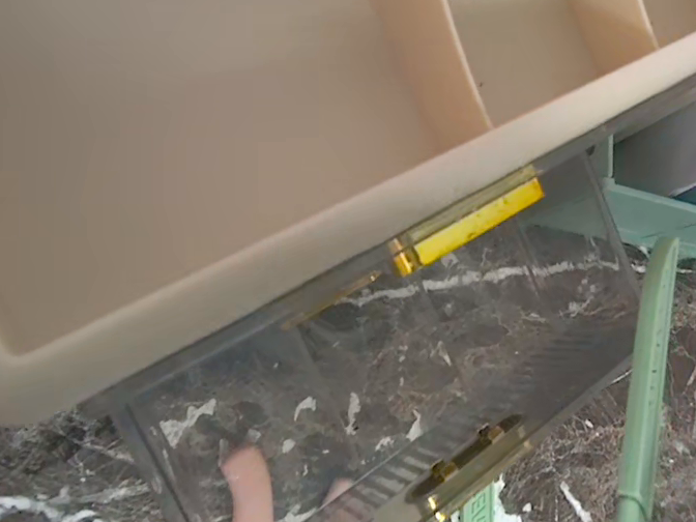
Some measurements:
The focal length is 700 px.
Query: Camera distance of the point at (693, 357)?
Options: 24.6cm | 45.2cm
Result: 45.2cm
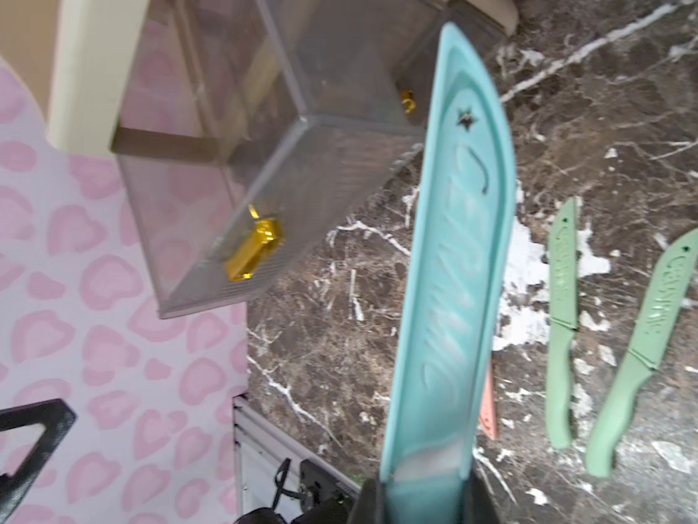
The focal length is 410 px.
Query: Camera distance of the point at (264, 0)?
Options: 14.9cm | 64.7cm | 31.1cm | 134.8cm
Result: 14.9cm
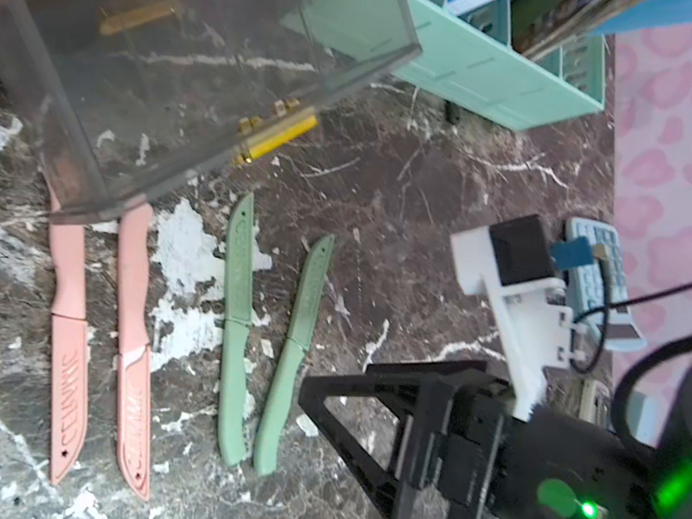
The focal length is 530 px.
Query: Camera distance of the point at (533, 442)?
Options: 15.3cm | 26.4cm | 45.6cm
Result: 26.4cm
